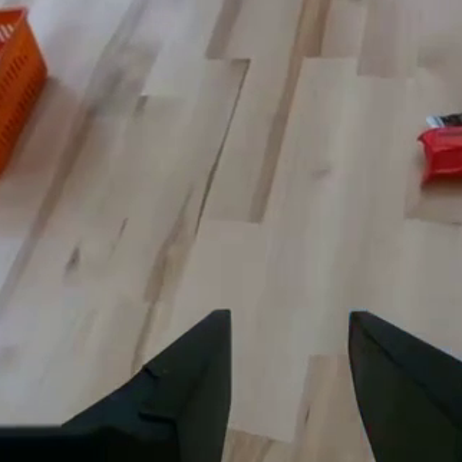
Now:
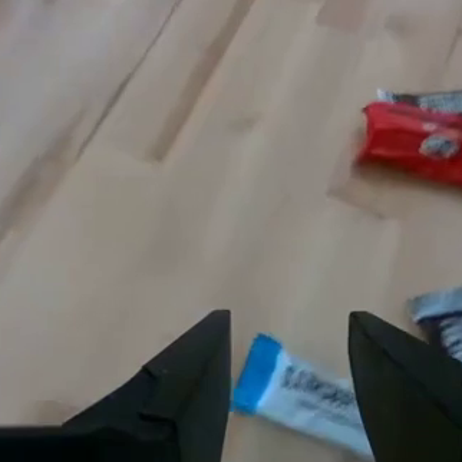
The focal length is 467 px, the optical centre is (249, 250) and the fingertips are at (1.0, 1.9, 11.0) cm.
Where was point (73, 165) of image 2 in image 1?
[194, 241]
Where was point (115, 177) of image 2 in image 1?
[228, 242]
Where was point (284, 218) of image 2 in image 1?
[374, 245]
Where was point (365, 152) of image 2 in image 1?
[429, 174]
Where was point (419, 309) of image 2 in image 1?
out of view
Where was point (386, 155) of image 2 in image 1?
[449, 172]
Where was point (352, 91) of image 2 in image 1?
[404, 123]
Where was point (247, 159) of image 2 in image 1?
[331, 203]
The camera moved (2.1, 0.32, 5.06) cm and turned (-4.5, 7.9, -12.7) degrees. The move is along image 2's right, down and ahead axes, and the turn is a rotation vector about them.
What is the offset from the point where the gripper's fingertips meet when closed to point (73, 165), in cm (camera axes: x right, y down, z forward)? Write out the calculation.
In image 1: (194, 241)
Lens distortion: small
Corrected for the turn = (194, 241) rotated by (4.5, -7.9, 12.7) degrees = (135, 184)
Parallax in x = 135 - 73 = 62 px
Pixels from centre = 135 - 249 = -114 px
Depth = (focal length * move right - pixels from centre * move ahead) / parallax = (467 * 2.1 - (-114) * 5.06) / 62 = (980.7 - (-576.84)) / 62 = 1557.54 / 62 = 25.1 cm
Right of the camera = (x - centre x) * depth / focal length = (73 - 249) * 25.1 / 467 = -9.5 cm
Down from the camera = (y - centre y) * depth / focal length = (165 - 250) * 25.1 / 467 = -4.6 cm
Offset = (right, down, depth) - fingertips = (-9.5, -4.6, 25.1) - (1.0, 1.9, 11.0) = (-10.5, -6.5, 14.1) cm
Between the fingers? no
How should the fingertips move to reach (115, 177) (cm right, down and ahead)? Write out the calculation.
In image 1: (228, 242)
Lens distortion: small
Corrected for the turn = (228, 242) rotated by (4.5, -7.9, 12.7) degrees = (169, 193)
Parallax in x = 169 - 115 = 54 px
Pixels from centre = 169 - 249 = -80 px
Depth = (focal length * move right - pixels from centre * move ahead) / parallax = (467 * 2.1 - (-80) * 5.06) / 54 = (980.7 - (-404.8)) / 54 = 1385.5 / 54 = 25.7 cm
Right of the camera = (x - centre x) * depth / focal length = (115 - 249) * 25.7 / 467 = -7.4 cm
Down from the camera = (y - centre y) * depth / focal length = (177 - 250) * 25.7 / 467 = -4.0 cm
Offset = (right, down, depth) - fingertips = (-7.4, -4.0, 25.7) - (1.0, 1.9, 11.0) = (-8.4, -5.9, 14.7) cm
Between the fingers? no
